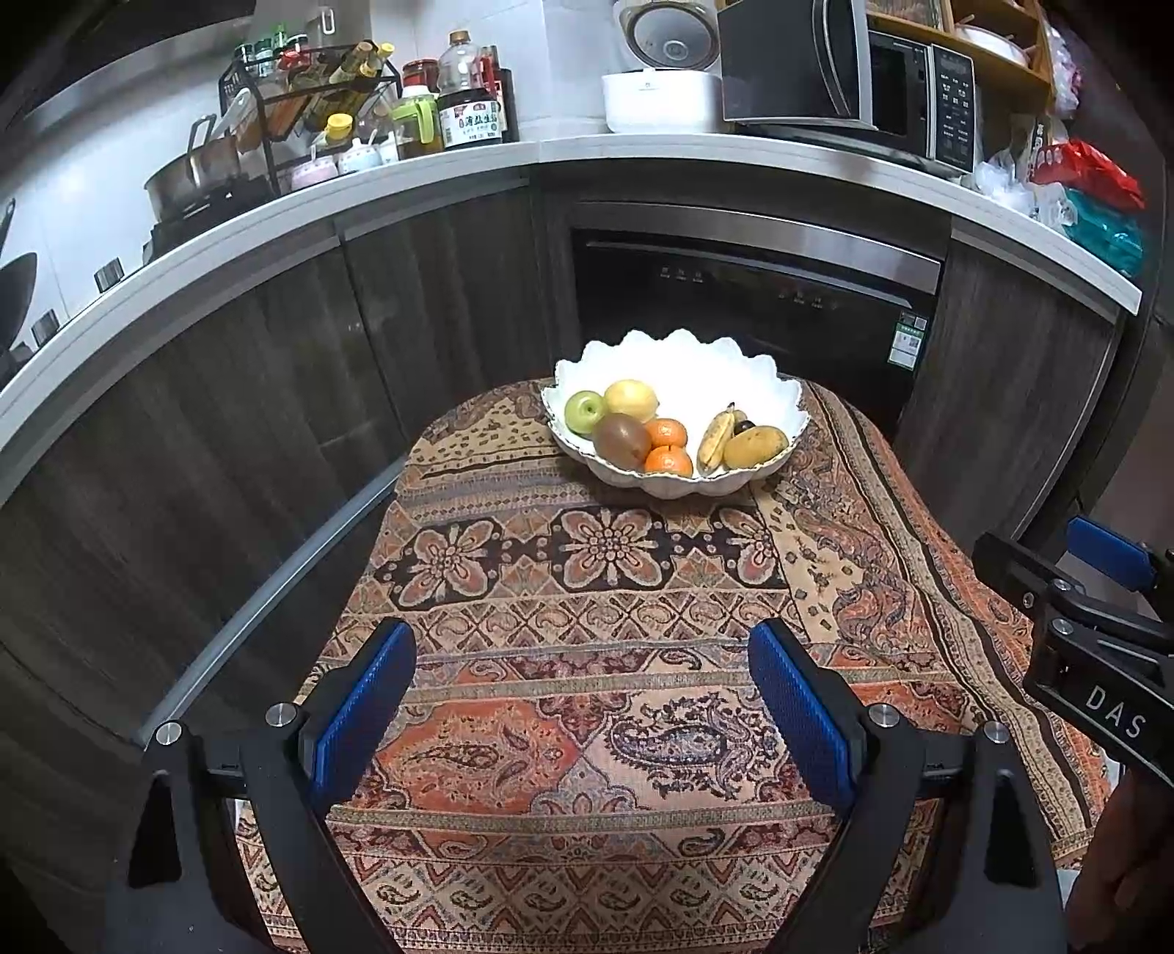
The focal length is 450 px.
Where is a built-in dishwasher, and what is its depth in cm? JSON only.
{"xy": [749, 294], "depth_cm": 59.6}
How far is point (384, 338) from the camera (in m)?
0.504
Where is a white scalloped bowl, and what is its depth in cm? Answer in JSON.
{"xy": [742, 375], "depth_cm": 51.6}
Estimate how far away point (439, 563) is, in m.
0.398
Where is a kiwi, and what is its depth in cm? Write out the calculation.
Location: (622, 441)
Endpoints: (594, 430), (649, 452)
Size in pixels = sqrt((649 - 594)^2 + (452 - 430)^2) = 59 px
Real size ≈ 5.7 cm
Depth = focal length * real size / size in pixels = 450 * 5.7 / 59 = 43.5 cm
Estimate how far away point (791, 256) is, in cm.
52.2
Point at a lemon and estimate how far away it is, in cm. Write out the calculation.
Location: (632, 398)
Endpoints: (605, 392), (657, 405)
Size in pixels = sqrt((657 - 605)^2 + (405 - 392)^2) = 54 px
Real size ≈ 6.0 cm
Depth = focal length * real size / size in pixels = 450 * 6.0 / 54 = 50.0 cm
